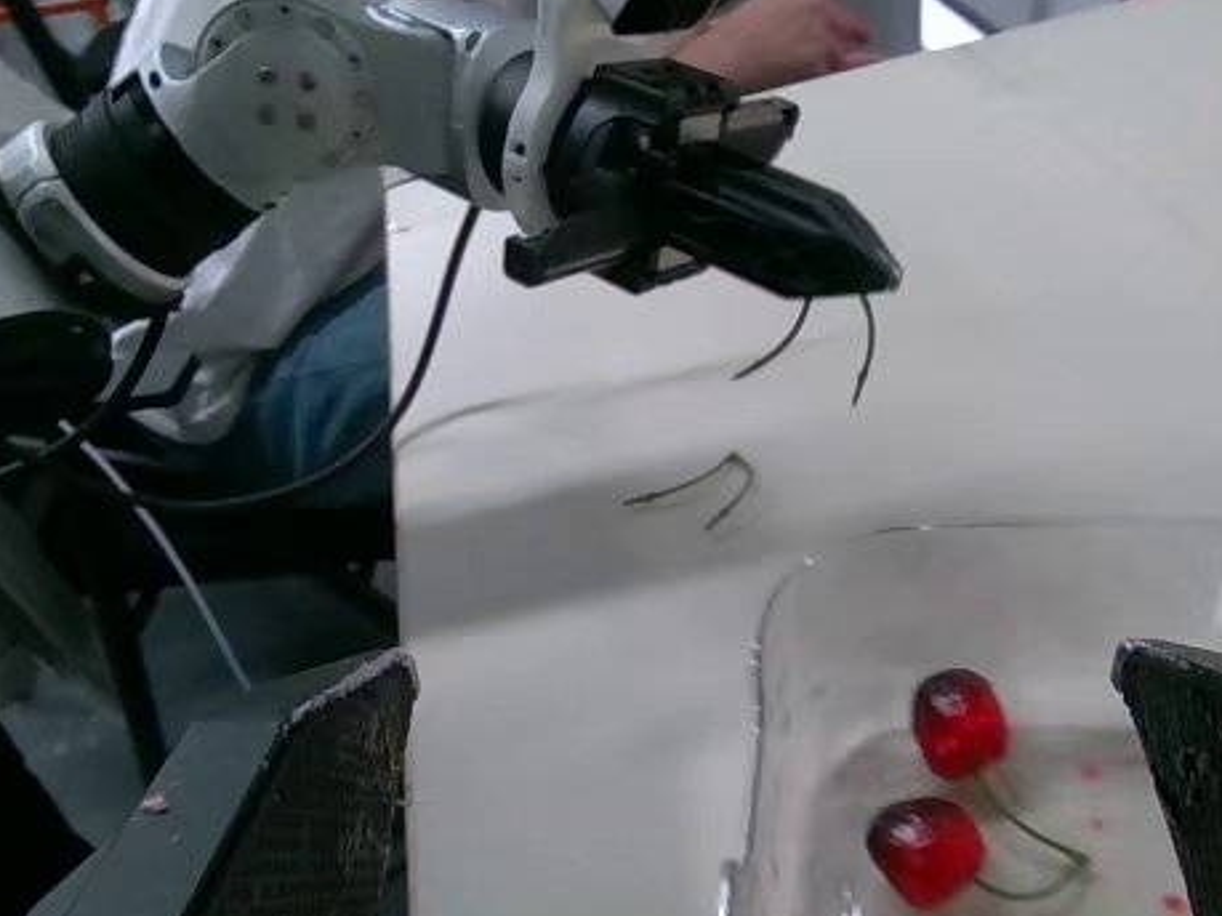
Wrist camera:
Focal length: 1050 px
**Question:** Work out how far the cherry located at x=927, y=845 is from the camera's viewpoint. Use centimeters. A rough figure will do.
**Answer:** Looks like 28 cm.

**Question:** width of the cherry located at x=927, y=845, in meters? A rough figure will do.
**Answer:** Something like 0.03 m.

